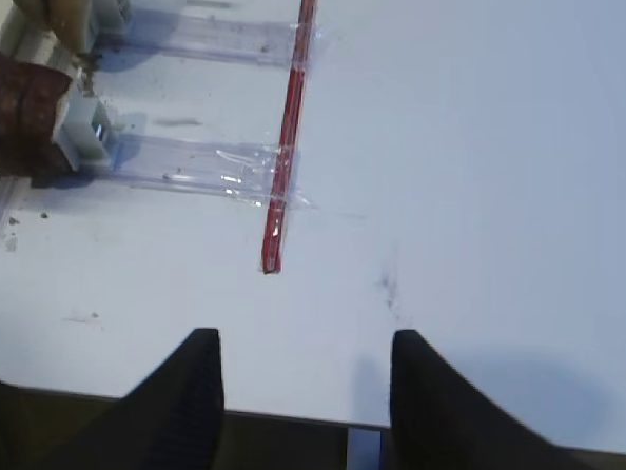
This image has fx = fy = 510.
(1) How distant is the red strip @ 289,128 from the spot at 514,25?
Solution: 19.7 centimetres
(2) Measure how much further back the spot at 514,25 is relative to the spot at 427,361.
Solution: 29.6 centimetres
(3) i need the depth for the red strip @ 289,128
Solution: 34.5 centimetres
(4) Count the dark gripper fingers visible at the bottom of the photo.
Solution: There are two dark gripper fingers.
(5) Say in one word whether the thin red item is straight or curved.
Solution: Straight
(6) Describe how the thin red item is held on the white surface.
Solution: taped down
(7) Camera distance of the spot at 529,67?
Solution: 37.7 centimetres
